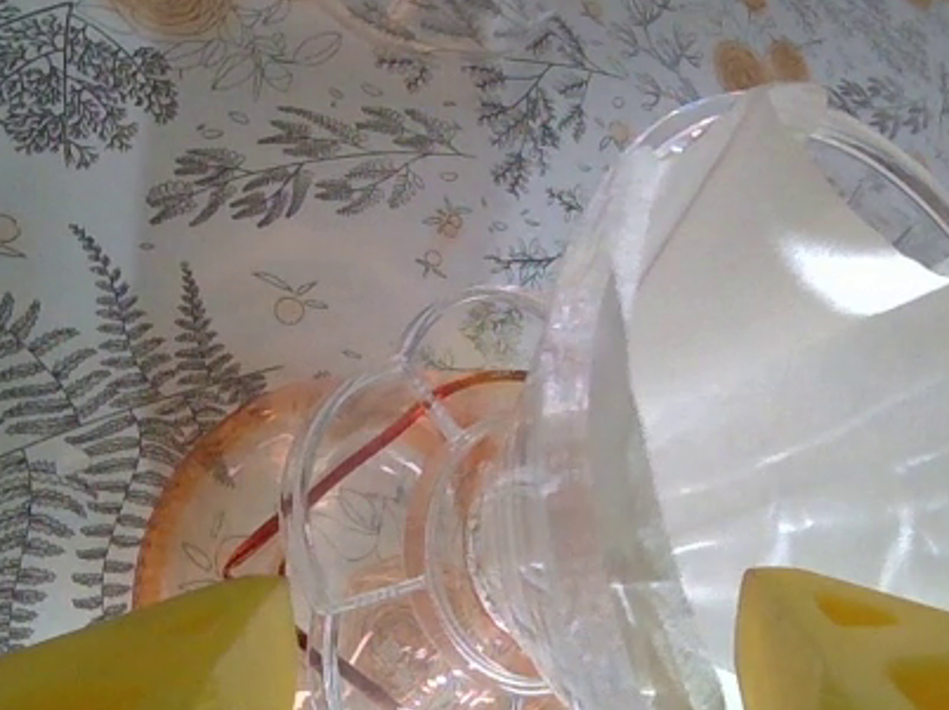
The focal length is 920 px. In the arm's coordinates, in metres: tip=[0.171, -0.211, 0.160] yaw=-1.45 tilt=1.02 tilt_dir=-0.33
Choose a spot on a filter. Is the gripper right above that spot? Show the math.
Filter: pixel (869, 418)
Where the gripper would land: (516, 613)
Error right in the image ~ 0.074 m
Error up in the image ~ 0.032 m
Image right, in the arm's axes = (cos(yaw), sin(yaw)) = (cos(-1.45), sin(-1.45)) = (0.121, -0.993)
Image up, in the arm's axes = (-sin(yaw), cos(yaw)) = (0.993, 0.121)
Move = error right * image right + error up * image up = 0.074 * (0.121, -0.993) + 0.032 * (0.993, 0.121) = (0.041, -0.070) m
Target = tip + move = (0.171, -0.211) + (0.041, -0.070) = (0.212, -0.281) m
Length of the move = sqrt(0.041**2 + (-0.070)**2) = 0.081 m
Lined up (within 0.02 m)? 0.081 >= 0.02, so no
